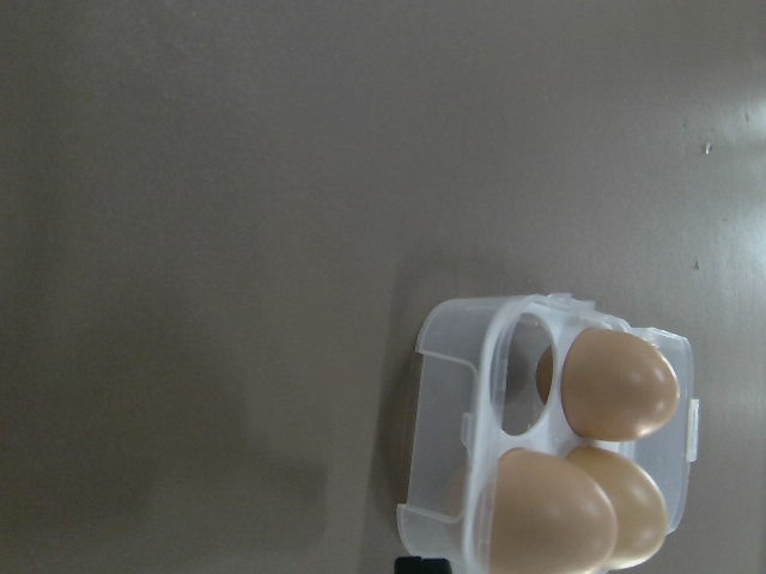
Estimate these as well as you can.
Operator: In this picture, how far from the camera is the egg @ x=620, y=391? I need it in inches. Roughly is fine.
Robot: I'd estimate 8 in.
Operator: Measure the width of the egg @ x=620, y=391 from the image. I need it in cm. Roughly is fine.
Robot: Around 4 cm across.
